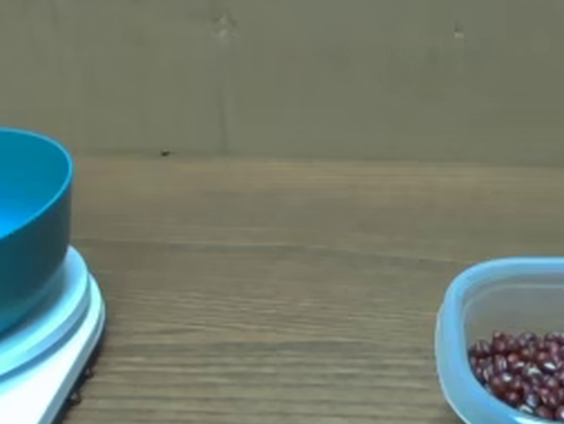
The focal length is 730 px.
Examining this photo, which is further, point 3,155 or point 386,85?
point 386,85

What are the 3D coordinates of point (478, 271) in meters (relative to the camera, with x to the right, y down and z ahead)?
(0.089, 0.027, 0.333)

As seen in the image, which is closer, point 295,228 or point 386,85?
point 295,228

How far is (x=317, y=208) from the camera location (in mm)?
556

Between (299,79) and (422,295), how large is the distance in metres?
0.24

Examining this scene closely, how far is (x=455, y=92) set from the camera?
589 millimetres

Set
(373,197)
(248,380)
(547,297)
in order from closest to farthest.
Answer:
1. (547,297)
2. (248,380)
3. (373,197)

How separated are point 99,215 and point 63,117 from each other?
14.9 cm

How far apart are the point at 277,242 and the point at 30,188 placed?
0.17 metres

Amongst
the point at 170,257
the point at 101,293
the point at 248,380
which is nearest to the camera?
the point at 248,380

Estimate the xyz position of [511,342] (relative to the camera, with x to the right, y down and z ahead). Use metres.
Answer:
(0.105, 0.059, 0.335)

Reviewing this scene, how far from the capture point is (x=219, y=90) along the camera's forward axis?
0.62 m

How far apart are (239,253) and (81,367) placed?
0.16m

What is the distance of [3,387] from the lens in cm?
35.0

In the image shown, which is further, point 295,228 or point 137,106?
point 137,106

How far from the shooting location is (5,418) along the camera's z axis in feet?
1.10

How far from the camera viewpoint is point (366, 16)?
57.3cm

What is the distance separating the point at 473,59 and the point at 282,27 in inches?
6.13

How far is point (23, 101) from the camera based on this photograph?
25.97 inches

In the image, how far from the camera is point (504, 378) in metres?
0.31

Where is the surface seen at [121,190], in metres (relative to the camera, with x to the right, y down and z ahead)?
(-0.133, -0.018, 0.597)

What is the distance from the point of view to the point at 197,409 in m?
0.37
